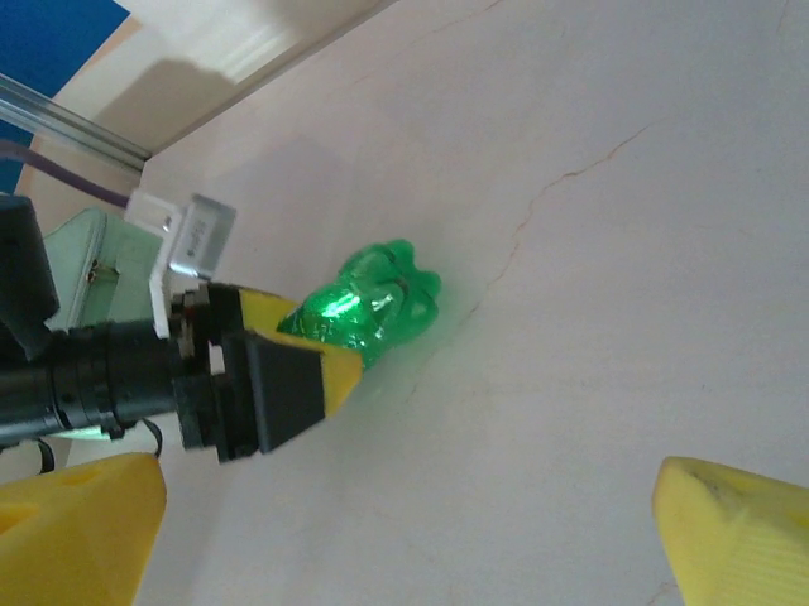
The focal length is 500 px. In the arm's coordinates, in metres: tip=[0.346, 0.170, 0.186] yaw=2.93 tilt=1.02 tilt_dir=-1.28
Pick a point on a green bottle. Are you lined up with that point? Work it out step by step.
Green bottle: pixel (377, 306)
Where the gripper would land, going straight down: (644, 493)
Gap right in the picture: about -0.114 m
Gap up in the picture: about 0.099 m
Picture right, in the arm's axes = (cos(yaw), sin(yaw)) = (cos(2.93), sin(2.93)) = (-0.978, 0.210)
Picture up, in the arm's axes = (-sin(yaw), cos(yaw)) = (-0.210, -0.978)
Move = gap right * picture right + gap up * picture up = -0.114 * (-0.978, 0.210) + 0.099 * (-0.210, -0.978) = (0.091, -0.121) m
New position = tip + move = (0.346, 0.170) + (0.091, -0.121) = (0.437, 0.049) m
Distance to move = sqrt(0.091^2 + (-0.121)^2) = 0.151 m
Lined up (within 0.02 m)? 0.151 >= 0.02, so no
